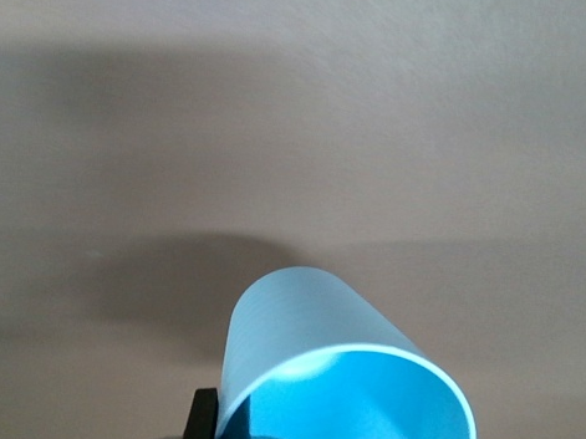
pixel <530, 315> camera distance (mm)	257
pixel <468, 393> camera depth (mm)	272
the held blue cup at <345, 403> distance from lens (mm)	205
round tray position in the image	No round tray in view
